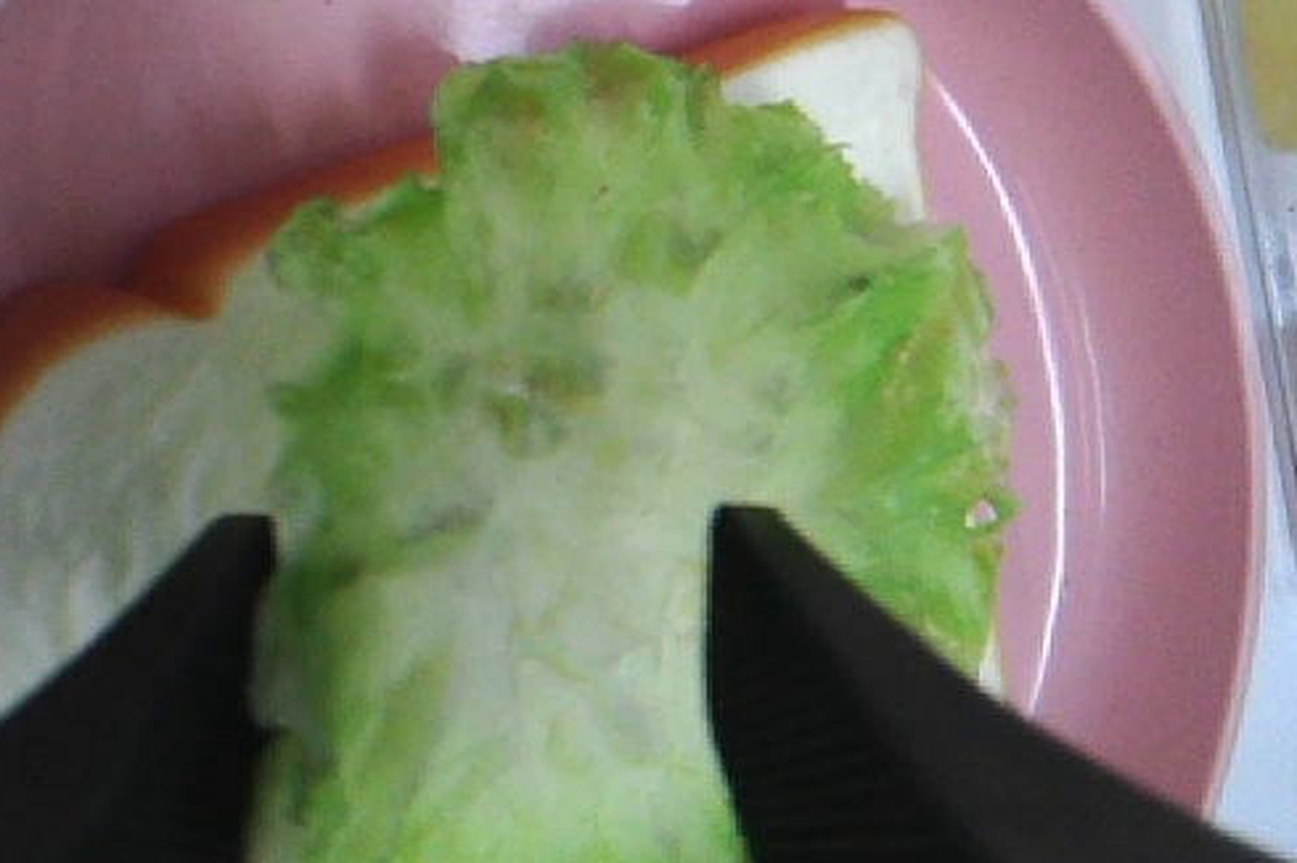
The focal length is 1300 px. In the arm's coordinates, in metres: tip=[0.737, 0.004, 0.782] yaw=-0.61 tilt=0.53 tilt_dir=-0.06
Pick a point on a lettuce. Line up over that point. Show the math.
Lettuce: pixel (647, 311)
Spot straight below the gripper: (409, 549)
Error right in the picture ≈ 0.031 m
Error up in the picture ≈ 0.023 m
Picture right, in the arm's axes = (cos(yaw), sin(yaw)) = (cos(-0.61), sin(-0.61)) = (0.820, -0.573)
Picture up, in the arm's axes = (-sin(yaw), cos(yaw)) = (0.573, 0.820)
Move = error right × picture right + error up × picture up = 0.031 × (0.820, -0.573) + 0.023 × (0.573, 0.820) = (0.039, 0.001) m
Goal = tip + move = (0.737, 0.004) + (0.039, 0.001) = (0.776, 0.005) m
Distance to move = √(0.039² + 0.001²) = 0.039 m
Lined up before the move (within 0.02 m)? 0.039 ≥ 0.02, so no
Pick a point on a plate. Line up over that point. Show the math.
Plate: pixel (247, 11)
Spot straight below the gripper: (409, 549)
Error right in the picture ≈ -0.010 m
Error up in the picture ≈ 0.056 m
Picture right, in the arm's axes = (cos(yaw), sin(yaw)) = (cos(-0.61), sin(-0.61)) = (0.820, -0.573)
Picture up, in the arm's axes = (-sin(yaw), cos(yaw)) = (0.573, 0.820)
Move = error right × picture right + error up × picture up = -0.010 × (0.820, -0.573) + 0.056 × (0.573, 0.820) = (0.024, 0.052) m
Goal = tip + move = (0.737, 0.004) + (0.024, 0.052) = (0.761, 0.056) m
Distance to move = √(0.024² + 0.052²) = 0.057 m
Lined up before the move (within 0.02 m)? 0.057 ≥ 0.02, so no
